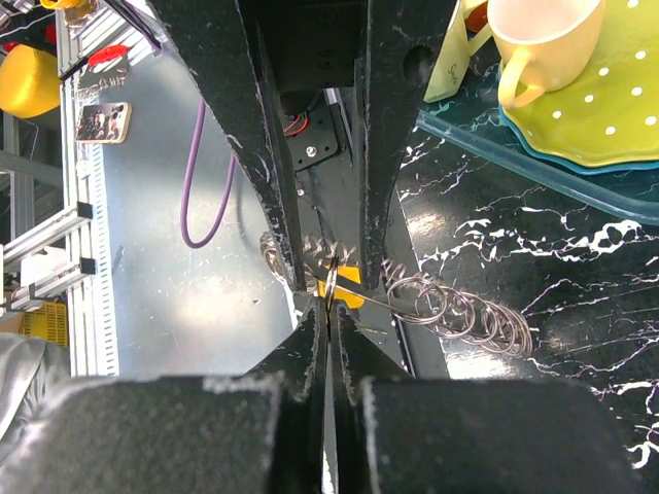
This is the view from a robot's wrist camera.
Prompt: Order the spot at (69,90) and the spot at (577,149) by distance to the camera: which is closest?
[A] the spot at (577,149) [B] the spot at (69,90)
Response: [A] the spot at (577,149)

Prompt: From the spot at (550,45), how far is the spot at (577,149)?
[A] 53 millimetres [B] 27 millimetres [C] 13 millimetres [D] 106 millimetres
Response: [D] 106 millimetres

Prompt: distance from camera to the spot at (550,45)?
[A] 300 millimetres [B] 582 millimetres
Response: [A] 300 millimetres

Prompt: Assess if the spot at (644,402) is at a larger distance from the camera than the spot at (72,211).
[A] No [B] Yes
Response: [A] No

Prompt: Checking: how far is the spot at (493,179) from my camera right now?
[A] 419 millimetres [B] 206 millimetres
Response: [A] 419 millimetres

Prompt: Tell me the distance between the spot at (644,402) and the spot at (581,209).
[A] 175 millimetres [B] 416 millimetres [C] 270 millimetres
Response: [A] 175 millimetres

Prompt: Report the depth value at the spot at (581,209).
[A] 379 millimetres [B] 567 millimetres [C] 850 millimetres [D] 253 millimetres
Response: [A] 379 millimetres

